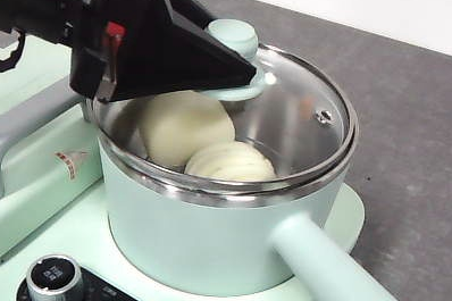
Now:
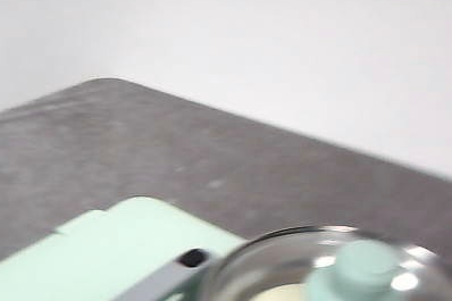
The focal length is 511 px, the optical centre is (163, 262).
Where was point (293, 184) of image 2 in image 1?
hidden
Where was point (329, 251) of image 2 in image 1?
hidden
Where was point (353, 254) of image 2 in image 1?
[224, 30]
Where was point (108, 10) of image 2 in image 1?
out of view
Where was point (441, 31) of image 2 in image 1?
out of view
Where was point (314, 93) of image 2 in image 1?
out of view
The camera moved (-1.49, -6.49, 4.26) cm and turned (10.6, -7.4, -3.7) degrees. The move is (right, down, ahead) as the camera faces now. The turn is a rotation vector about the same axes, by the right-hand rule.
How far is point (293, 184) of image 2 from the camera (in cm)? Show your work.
Match in image 1: hidden, so can't triangulate
Estimated depth ≈ 66.0 cm
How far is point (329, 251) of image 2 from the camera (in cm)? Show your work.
Match in image 1: hidden, so can't triangulate
Estimated depth ≈ 33.1 cm
